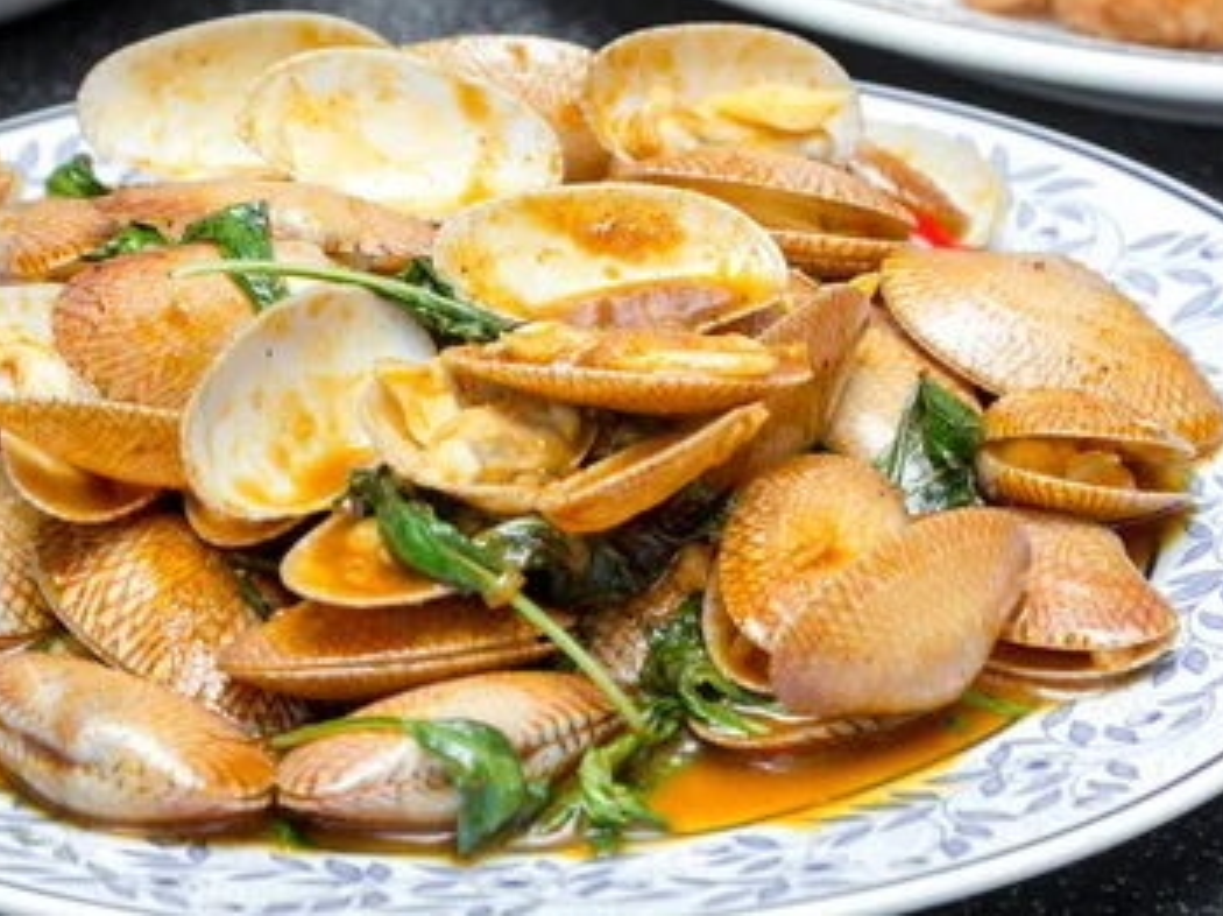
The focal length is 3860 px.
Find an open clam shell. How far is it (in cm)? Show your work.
Pixel: (613, 256)
Edge pixels: (435, 249), (784, 263)
Size in the image = √((784 − 435)² + (263 − 249)²) = 349 px
Real size ≈ 4.7 cm
Depth = focal length × real size / size in the image = 3860 × 4.7 / 349 = 52.0 cm
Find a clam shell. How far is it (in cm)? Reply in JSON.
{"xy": [1050, 333], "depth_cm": 53.6}
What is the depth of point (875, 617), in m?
0.471
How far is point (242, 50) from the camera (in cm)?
58.3
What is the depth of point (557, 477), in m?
0.490
